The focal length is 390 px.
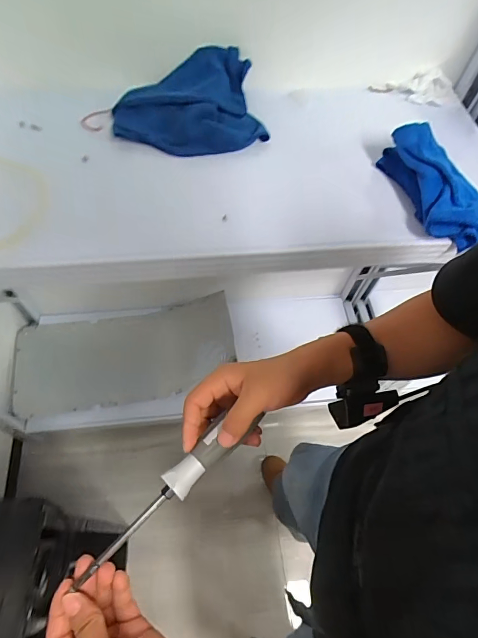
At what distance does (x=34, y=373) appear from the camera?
1214 mm

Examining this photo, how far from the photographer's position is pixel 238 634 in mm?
1063

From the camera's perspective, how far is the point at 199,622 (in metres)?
1.06

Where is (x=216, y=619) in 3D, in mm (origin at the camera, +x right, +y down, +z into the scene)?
(-62, 833, 1069)

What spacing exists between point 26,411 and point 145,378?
0.36 m

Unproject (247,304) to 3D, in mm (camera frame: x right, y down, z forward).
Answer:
(34, -54, 1467)

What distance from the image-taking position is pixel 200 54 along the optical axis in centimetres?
67.2

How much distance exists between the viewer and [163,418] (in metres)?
1.22

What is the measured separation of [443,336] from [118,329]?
1.14 metres

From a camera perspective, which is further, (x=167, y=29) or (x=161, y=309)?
(x=161, y=309)

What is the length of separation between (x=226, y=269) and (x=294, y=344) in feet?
3.50

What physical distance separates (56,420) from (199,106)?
95.7cm

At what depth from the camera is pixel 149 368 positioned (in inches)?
50.54

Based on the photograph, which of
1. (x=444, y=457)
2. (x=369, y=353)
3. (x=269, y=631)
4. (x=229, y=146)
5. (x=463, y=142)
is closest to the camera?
(x=444, y=457)

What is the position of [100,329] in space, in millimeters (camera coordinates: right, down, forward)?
(-474, 36, 1320)

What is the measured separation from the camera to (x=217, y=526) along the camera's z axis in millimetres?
1170

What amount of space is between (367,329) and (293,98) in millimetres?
547

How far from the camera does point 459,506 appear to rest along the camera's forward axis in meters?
0.23

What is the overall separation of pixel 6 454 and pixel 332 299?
1204mm

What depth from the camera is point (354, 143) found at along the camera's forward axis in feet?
2.56

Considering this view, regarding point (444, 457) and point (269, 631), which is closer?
point (444, 457)

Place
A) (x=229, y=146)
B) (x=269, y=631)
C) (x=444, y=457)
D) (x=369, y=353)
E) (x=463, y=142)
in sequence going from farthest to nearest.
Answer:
(x=269, y=631)
(x=463, y=142)
(x=229, y=146)
(x=369, y=353)
(x=444, y=457)

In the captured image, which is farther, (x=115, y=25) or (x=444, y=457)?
(x=115, y=25)
